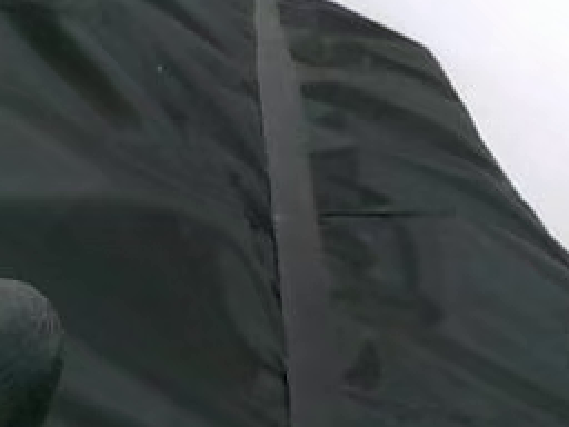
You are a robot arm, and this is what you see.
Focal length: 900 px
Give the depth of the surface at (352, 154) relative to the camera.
37.3cm

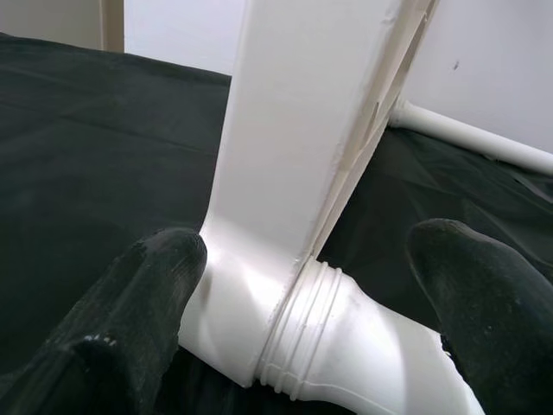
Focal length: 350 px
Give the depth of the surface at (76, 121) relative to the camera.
30.5cm

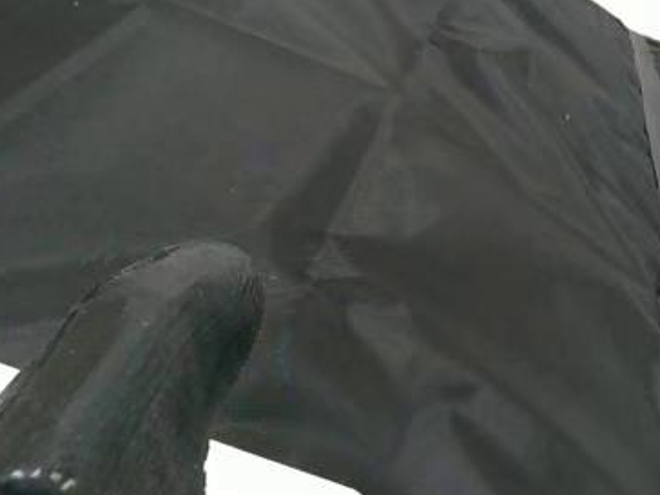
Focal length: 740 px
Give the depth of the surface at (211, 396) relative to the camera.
8.6cm

